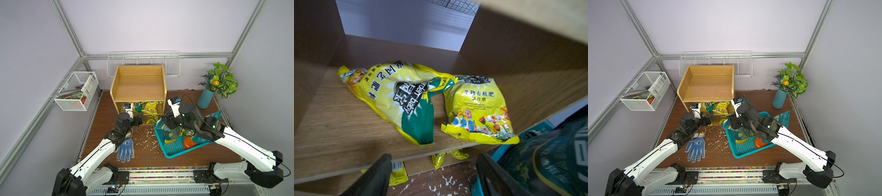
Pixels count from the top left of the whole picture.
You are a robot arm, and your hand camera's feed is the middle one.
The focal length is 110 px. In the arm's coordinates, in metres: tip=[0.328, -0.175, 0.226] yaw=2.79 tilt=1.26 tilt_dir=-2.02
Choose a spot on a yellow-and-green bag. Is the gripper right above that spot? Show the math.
Yellow-and-green bag: at (403, 95)
Where the gripper would land: (405, 191)
Error right in the image ≈ -0.035 m
Error up in the image ≈ 0.060 m
Image right, in the arm's axes = (cos(yaw), sin(yaw)) = (cos(2.79), sin(2.79)) = (-0.939, 0.344)
Image up, in the arm's axes = (-sin(yaw), cos(yaw)) = (-0.344, -0.939)
Move = error right × image right + error up × image up = -0.035 × (-0.939, 0.344) + 0.060 × (-0.344, -0.939) = (0.012, -0.068) m
Goal = tip + move = (0.328, -0.175) + (0.012, -0.068) = (0.340, -0.243) m
Length of the move = √(0.012² + (-0.068)²) = 0.069 m
Lined up (within 0.02 m)? 0.069 ≥ 0.02, so no
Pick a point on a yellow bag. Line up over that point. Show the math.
Yellow bag: at (475, 108)
Where the gripper would land: (405, 191)
Error right in the image ≈ 0.065 m
Error up in the image ≈ 0.066 m
Image right, in the arm's axes = (cos(yaw), sin(yaw)) = (cos(2.79), sin(2.79)) = (-0.939, 0.344)
Image up, in the arm's axes = (-sin(yaw), cos(yaw)) = (-0.344, -0.939)
Move = error right × image right + error up × image up = 0.065 × (-0.939, 0.344) + 0.066 × (-0.344, -0.939) = (-0.084, -0.040) m
Goal = tip + move = (0.328, -0.175) + (-0.084, -0.040) = (0.244, -0.215) m
Length of the move = √((-0.084)² + (-0.040)²) = 0.093 m
Lined up before moving (within 0.02 m)? 0.093 ≥ 0.02, so no
